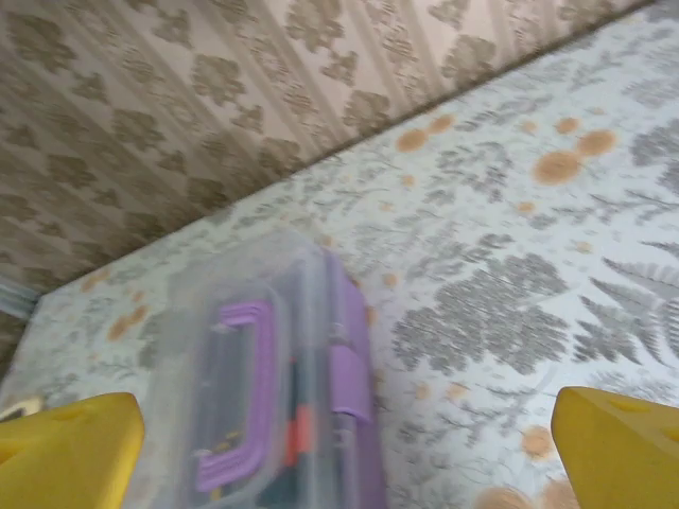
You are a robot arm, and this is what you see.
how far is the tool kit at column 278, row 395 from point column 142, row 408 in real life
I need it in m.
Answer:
0.317m.
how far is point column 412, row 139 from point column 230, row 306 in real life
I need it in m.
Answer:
0.321m.
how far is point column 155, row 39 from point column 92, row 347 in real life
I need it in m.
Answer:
0.444m.
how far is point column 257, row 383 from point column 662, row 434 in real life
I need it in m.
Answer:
0.242m.
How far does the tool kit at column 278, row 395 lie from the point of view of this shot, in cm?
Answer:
26.7cm.
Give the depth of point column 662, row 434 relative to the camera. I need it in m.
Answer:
0.069m.
